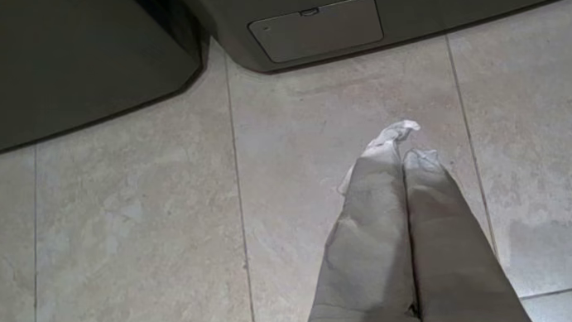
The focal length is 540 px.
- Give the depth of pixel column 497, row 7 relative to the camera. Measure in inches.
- Approximately 27.8 in.
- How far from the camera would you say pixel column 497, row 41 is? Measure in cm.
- Roughly 73.5 cm from the viewpoint.
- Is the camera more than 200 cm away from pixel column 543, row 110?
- no
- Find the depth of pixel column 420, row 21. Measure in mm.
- Pixel column 420, row 21 sits about 710 mm away.
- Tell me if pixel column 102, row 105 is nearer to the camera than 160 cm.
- yes
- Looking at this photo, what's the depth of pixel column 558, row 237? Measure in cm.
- Roughly 63.9 cm from the viewpoint.
